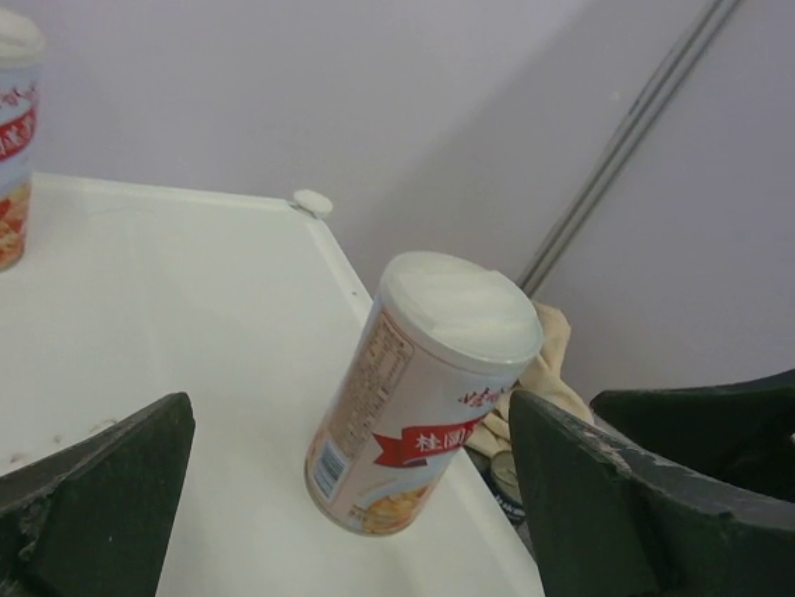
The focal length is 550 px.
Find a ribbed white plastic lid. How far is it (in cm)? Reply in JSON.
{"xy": [461, 304], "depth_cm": 20.4}
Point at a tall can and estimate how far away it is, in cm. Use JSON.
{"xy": [451, 334], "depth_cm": 19.2}
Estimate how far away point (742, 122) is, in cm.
71.7
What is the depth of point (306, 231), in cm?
43.8
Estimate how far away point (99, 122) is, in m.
0.490
